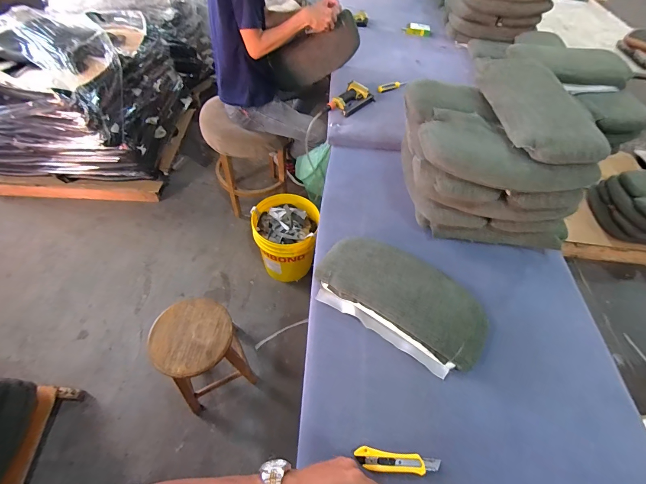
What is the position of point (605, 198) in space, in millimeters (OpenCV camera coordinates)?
(1846, -280, 2018)

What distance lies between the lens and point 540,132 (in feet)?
2.555

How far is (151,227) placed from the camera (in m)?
1.931

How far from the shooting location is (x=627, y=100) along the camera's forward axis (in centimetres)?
117.1

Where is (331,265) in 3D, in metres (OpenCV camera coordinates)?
(0.024, 0.065, 0.838)

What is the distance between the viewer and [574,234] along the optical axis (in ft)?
6.906

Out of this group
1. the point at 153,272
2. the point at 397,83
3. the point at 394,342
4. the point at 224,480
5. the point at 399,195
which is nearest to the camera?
the point at 224,480

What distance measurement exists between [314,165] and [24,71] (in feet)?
4.771

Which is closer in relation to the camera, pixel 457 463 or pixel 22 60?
pixel 457 463

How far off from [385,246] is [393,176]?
1.145 feet

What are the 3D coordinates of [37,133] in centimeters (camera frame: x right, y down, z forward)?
(-153.3, -58.2, 169.4)

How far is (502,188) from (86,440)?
1767 millimetres

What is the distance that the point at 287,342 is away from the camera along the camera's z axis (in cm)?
149.9

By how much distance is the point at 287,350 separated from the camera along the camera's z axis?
148.8 cm

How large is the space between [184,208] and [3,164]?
1.173 metres

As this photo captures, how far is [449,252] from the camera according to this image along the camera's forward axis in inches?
37.22

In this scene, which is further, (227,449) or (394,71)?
(394,71)

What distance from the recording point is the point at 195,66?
95.65 inches

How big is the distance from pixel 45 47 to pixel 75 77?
0.612ft

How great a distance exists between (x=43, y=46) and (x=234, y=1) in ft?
3.694

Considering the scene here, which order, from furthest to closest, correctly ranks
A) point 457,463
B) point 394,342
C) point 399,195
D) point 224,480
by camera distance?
point 399,195, point 394,342, point 457,463, point 224,480

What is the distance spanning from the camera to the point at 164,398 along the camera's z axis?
1.374 metres
